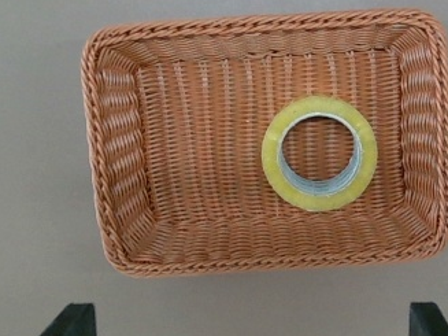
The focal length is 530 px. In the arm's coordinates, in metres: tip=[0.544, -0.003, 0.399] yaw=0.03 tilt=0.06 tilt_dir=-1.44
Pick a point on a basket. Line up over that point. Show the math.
Basket: pixel (184, 95)
Going straight down, the gripper lands at: (275, 128)
Gap right in the image ≈ -0.094 m
Gap up in the image ≈ 0.027 m
Image right, in the arm's axes = (cos(yaw), sin(yaw)) = (cos(0.03), sin(0.03)) = (1.000, 0.030)
Image up, in the arm's axes = (-sin(yaw), cos(yaw)) = (-0.030, 1.000)
Move = gap right · image right + gap up · image up = -0.094 · (1.000, 0.030) + 0.027 · (-0.030, 1.000) = (-0.095, 0.024) m
Goal = tip + move = (0.544, -0.003) + (-0.095, 0.024) = (0.449, 0.021) m
Distance to move = √((-0.095)² + 0.024²) = 0.098 m
Already lined up (within 0.02 m)? 0.098 ≥ 0.02, so no
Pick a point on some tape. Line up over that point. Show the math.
Tape: pixel (306, 194)
Going straight down, the gripper lands at: (275, 128)
Gap right in the image ≈ 0.028 m
Gap up in the image ≈ -0.064 m
Image right, in the arm's axes = (cos(yaw), sin(yaw)) = (cos(0.03), sin(0.03)) = (1.000, 0.030)
Image up, in the arm's axes = (-sin(yaw), cos(yaw)) = (-0.030, 1.000)
Move = gap right · image right + gap up · image up = 0.028 · (1.000, 0.030) + (-0.064) · (-0.030, 1.000) = (0.030, -0.063) m
Goal = tip + move = (0.544, -0.003) + (0.030, -0.063) = (0.574, -0.066) m
Distance to move = √(0.030² + (-0.063)²) = 0.070 m
Already lined up (within 0.02 m)? 0.070 ≥ 0.02, so no
